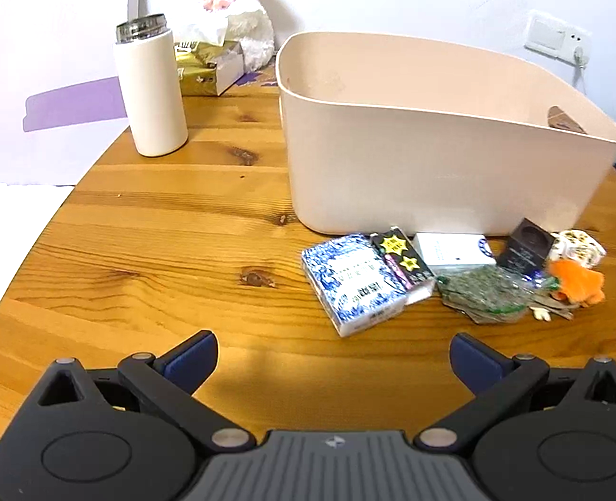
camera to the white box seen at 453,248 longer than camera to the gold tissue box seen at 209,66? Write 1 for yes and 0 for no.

0

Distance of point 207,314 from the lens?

22.8 centimetres

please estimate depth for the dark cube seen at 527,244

21.2 centimetres

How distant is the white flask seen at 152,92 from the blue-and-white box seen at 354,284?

27.5 centimetres

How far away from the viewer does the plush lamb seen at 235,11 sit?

45.2 centimetres

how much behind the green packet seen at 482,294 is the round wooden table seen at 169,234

7.8 centimetres

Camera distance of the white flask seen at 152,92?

30.7 centimetres

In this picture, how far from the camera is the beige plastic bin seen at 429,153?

20.3 centimetres

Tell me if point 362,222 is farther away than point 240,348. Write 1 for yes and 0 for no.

1

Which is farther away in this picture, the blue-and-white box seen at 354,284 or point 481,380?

the blue-and-white box seen at 354,284

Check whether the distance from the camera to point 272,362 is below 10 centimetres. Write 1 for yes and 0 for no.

0

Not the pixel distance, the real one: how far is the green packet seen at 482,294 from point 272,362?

13.6 centimetres

